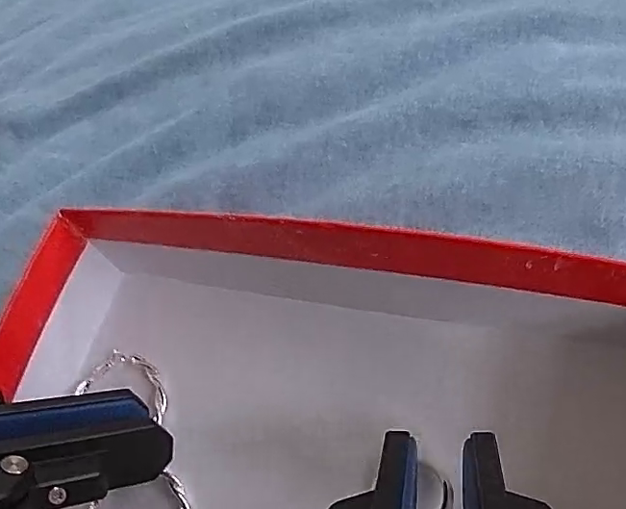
Question: Of the two, the spot at (x=92, y=325) and the spot at (x=194, y=90), which one is farther back?
Answer: spot at (x=194, y=90)

Question: Answer this for the image: the spot at (x=516, y=442) closer to the camera than the spot at (x=95, y=390)? (Y/N)
Answer: Y

Question: At what distance from the camera does the spot at (x=141, y=396) appear in cm?
Answer: 17.8

Question: Could you estimate how far the spot at (x=79, y=343) is from the camera in cm?
Answer: 19.7

Question: Quick check: how far is the spot at (x=92, y=325) from the spot at (x=194, y=90) in cm?
Answer: 11.7

Question: Could you estimate how far the spot at (x=287, y=27) is from the camera in cm?
Answer: 26.6

